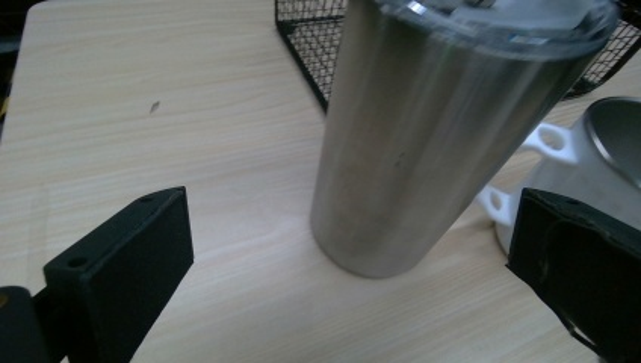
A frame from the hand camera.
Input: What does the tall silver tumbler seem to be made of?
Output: The tall silver tumbler seems to be made of metal, probably stainless steel.
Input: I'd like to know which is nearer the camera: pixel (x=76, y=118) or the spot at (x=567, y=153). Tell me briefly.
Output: I'd say the spot at (x=567, y=153).
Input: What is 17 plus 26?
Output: 17 plus 26 is 43.
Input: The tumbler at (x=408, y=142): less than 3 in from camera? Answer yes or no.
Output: no
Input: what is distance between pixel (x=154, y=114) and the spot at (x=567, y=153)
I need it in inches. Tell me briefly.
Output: Best guess: 12.0 in.
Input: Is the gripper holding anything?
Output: No, the gripper's fingers are open and don't appear to be holding anything.
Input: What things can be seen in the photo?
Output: The photo shows a silver tumbler with a clear lid, a mug with white handle parts, a black wire mesh basket, a light wood-grain surface and two black gripper fingers.
